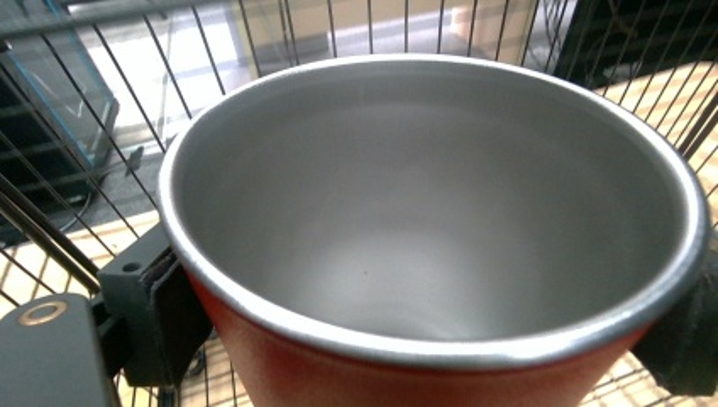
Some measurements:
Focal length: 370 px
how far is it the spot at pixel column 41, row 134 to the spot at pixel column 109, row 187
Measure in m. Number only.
0.314
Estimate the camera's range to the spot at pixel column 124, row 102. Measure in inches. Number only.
64.2
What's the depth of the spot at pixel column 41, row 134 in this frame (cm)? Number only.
99.8
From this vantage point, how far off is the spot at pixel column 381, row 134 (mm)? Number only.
131
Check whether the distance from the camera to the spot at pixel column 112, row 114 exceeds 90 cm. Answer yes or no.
Yes
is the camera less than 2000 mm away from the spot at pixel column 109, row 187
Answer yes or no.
Yes
